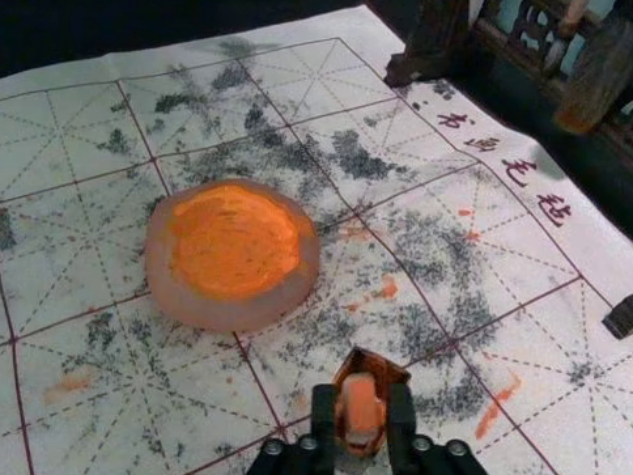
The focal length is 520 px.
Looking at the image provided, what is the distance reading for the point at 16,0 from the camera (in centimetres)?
47.1

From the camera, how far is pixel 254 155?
13.96 inches

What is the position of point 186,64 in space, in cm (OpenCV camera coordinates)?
(-10.6, -14.1, 42.4)

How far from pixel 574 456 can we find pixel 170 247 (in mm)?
223

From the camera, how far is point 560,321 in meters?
0.28

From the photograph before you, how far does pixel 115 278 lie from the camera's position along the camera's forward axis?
28.3 cm

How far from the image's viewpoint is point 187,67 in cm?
42.1

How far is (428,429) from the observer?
0.24 metres

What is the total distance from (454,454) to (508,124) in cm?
30.8

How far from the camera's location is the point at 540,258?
302 millimetres

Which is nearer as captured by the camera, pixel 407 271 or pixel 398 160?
pixel 407 271

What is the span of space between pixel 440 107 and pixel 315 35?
0.14 metres

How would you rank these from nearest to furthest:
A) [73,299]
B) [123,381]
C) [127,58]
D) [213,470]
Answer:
[213,470] → [123,381] → [73,299] → [127,58]

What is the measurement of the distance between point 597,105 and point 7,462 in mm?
334

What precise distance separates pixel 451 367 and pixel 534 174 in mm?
160

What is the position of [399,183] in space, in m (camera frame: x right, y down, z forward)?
(0.055, -0.035, 0.338)

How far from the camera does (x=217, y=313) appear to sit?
0.26 m

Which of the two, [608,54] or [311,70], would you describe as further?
[311,70]

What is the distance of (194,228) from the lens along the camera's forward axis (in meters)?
0.29

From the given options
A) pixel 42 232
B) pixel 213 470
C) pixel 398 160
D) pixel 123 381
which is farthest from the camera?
pixel 398 160

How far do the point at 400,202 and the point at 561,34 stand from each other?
13.7cm

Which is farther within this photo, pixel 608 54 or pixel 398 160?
pixel 398 160

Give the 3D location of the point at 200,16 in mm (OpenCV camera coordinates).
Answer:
(-106, -203, 475)
